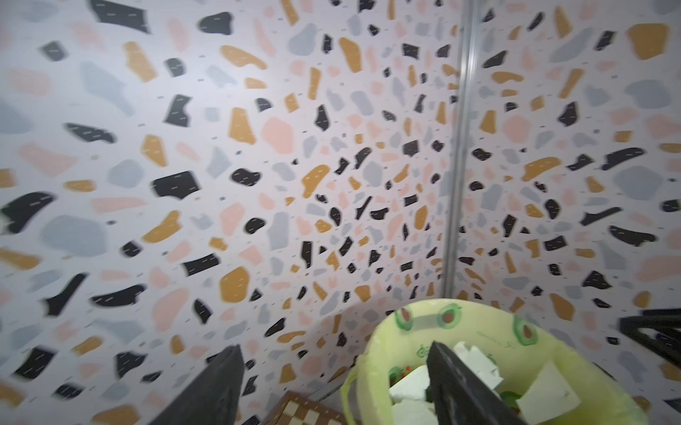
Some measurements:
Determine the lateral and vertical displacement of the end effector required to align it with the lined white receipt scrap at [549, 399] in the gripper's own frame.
0.266 meters right, 0.230 meters down
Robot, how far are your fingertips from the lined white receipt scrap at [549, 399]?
Roughly 0.368 meters
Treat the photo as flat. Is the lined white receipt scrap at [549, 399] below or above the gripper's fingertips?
Below
